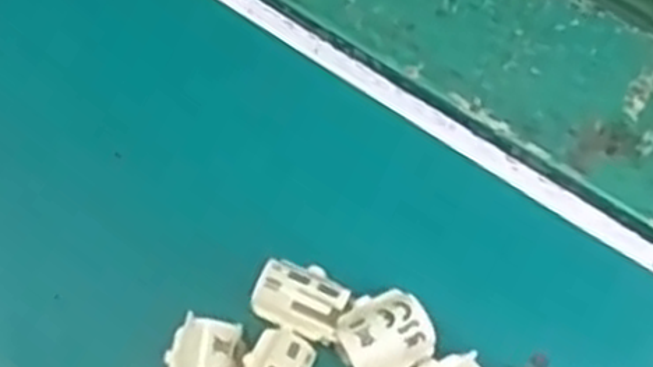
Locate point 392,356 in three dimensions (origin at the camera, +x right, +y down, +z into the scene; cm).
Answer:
(1.5, 4.0, 25.3)

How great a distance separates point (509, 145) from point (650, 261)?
0.04 m

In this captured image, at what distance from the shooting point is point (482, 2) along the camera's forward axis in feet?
0.97

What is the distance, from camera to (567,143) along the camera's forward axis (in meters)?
0.28

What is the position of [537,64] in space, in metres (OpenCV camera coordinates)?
(0.056, -0.032, 0.290)

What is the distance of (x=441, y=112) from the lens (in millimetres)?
286

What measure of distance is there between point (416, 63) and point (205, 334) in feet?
0.31

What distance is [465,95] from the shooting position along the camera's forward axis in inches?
11.24

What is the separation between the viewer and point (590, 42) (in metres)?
0.29

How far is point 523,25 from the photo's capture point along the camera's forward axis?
0.29 meters

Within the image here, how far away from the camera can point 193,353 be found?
0.816 feet

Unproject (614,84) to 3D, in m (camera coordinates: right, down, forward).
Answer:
(0.075, -0.026, 0.288)

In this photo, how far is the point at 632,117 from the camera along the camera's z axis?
0.939 ft
